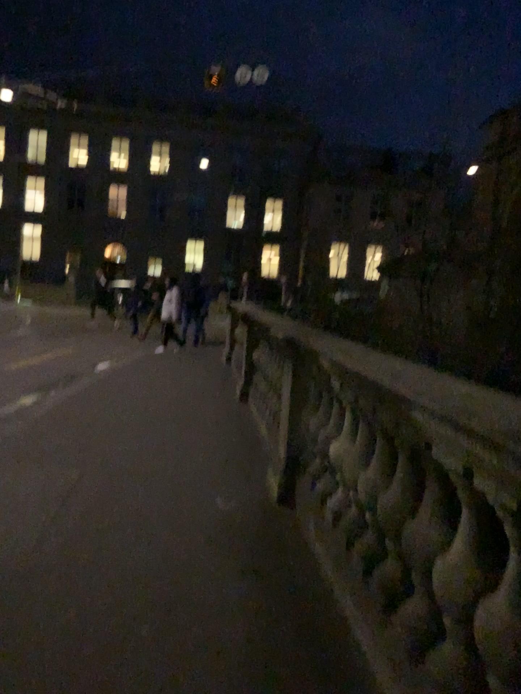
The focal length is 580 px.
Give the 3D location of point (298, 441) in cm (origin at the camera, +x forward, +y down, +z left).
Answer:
(360, 63, -24)

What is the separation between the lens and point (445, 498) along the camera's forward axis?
1751mm

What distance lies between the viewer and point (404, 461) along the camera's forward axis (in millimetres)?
2092

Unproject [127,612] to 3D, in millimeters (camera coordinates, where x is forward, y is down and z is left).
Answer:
(2424, 1139, 549)

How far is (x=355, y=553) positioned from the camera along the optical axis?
97.5 inches

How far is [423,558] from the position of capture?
1846 mm

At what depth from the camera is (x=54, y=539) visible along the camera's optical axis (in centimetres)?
312

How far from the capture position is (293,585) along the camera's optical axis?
271 centimetres

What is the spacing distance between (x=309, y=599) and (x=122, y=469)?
7.06 ft

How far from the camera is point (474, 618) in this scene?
54.2 inches

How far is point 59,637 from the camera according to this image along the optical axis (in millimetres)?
2238

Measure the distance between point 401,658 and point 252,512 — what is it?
1.86 m

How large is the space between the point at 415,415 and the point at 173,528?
2192mm

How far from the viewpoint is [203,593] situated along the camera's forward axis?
103 inches

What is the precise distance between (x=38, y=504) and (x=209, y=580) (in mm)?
1451

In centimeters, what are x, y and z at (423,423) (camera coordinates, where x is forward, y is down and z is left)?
(151, 22, -42)
